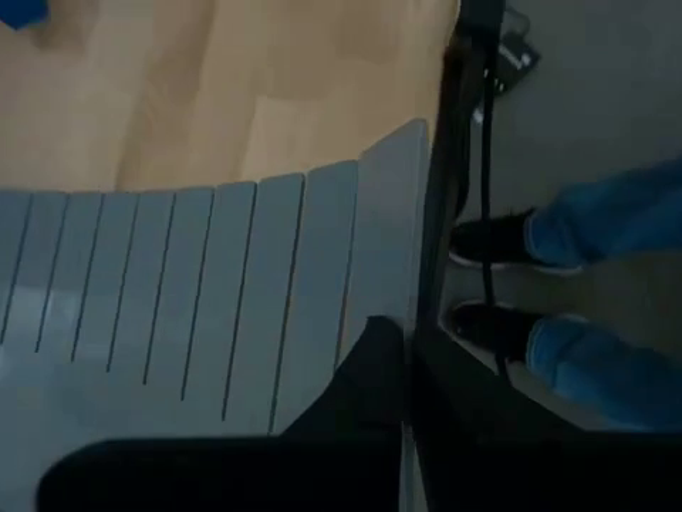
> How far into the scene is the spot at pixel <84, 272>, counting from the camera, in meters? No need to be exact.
0.24
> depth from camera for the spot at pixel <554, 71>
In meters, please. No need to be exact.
1.05
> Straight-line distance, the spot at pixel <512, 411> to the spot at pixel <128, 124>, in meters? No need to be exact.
0.33
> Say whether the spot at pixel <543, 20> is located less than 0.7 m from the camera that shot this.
no
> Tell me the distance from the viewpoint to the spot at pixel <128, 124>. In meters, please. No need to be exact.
0.32
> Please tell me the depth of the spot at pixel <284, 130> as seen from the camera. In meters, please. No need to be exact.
0.30
